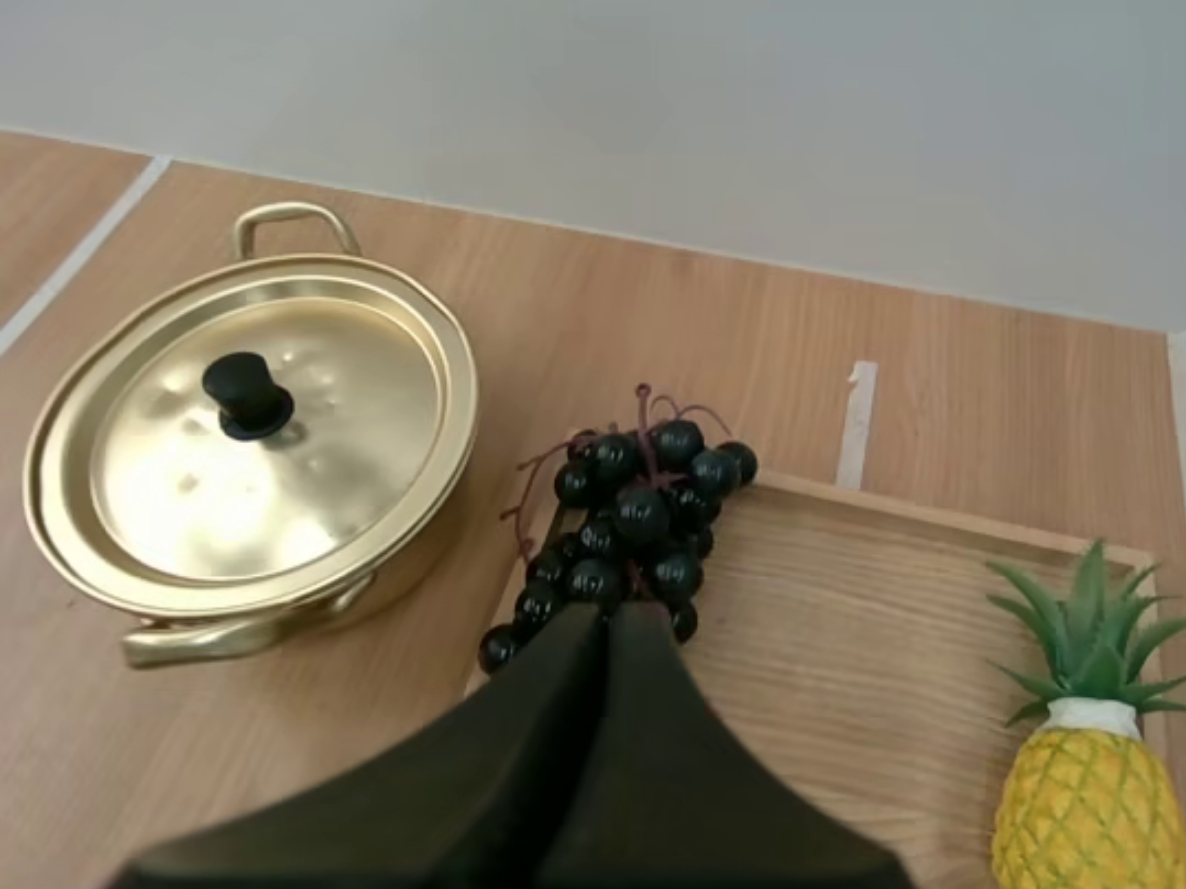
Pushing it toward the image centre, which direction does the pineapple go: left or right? left
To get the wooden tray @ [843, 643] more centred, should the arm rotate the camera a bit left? no
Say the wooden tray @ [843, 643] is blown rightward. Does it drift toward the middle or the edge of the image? the edge
